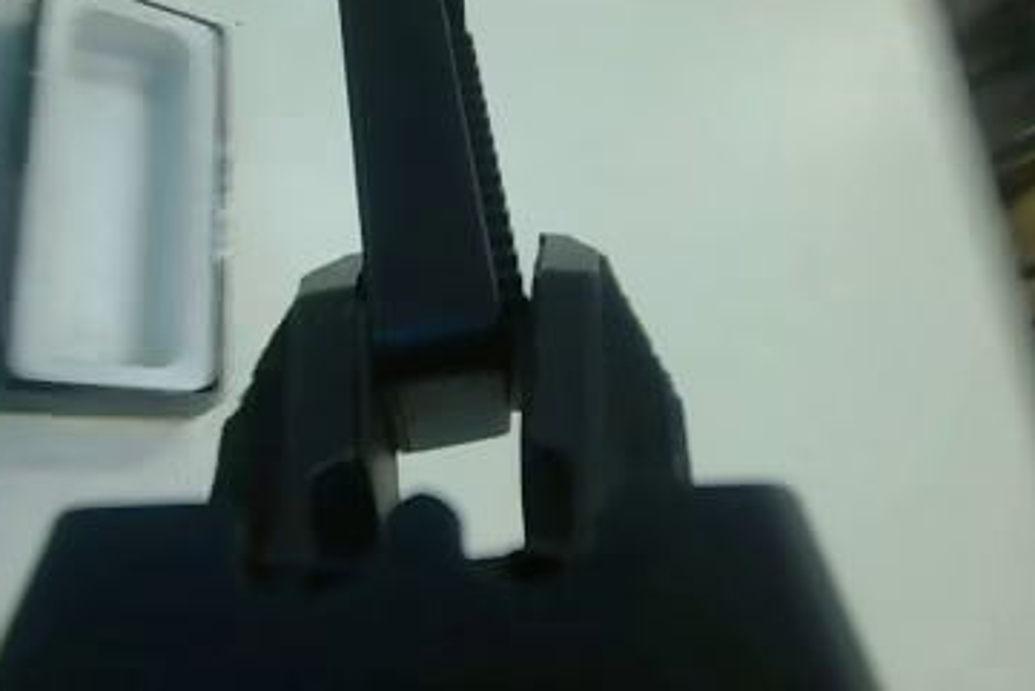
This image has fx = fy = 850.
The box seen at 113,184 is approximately 1.9 inches in width.
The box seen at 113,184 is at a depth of 8.9 inches.
